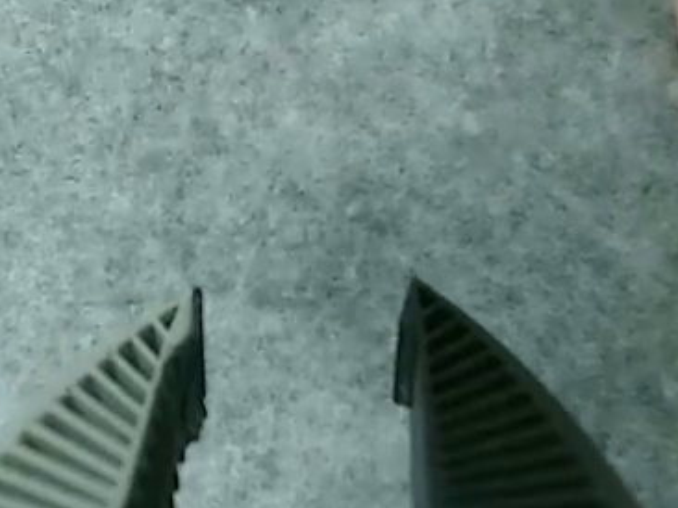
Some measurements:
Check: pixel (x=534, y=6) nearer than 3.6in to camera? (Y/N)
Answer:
N.
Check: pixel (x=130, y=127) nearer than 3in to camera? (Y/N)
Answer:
N.
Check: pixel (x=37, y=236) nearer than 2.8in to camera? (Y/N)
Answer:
N.
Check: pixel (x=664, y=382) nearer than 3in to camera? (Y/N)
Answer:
N.
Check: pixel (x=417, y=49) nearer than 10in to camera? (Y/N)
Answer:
Y.
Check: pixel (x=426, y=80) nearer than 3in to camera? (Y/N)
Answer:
N.
